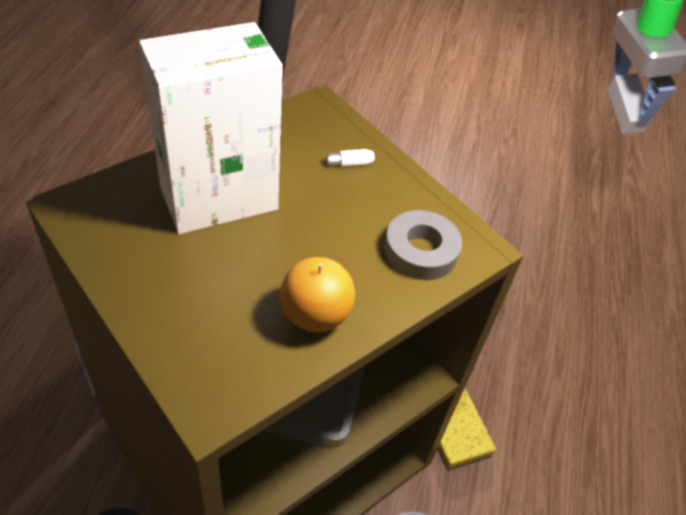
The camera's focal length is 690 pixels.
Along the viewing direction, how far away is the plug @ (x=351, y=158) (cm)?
68.3
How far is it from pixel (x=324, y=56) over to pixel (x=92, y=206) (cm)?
108.9
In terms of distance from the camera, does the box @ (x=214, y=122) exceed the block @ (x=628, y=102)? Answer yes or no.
no
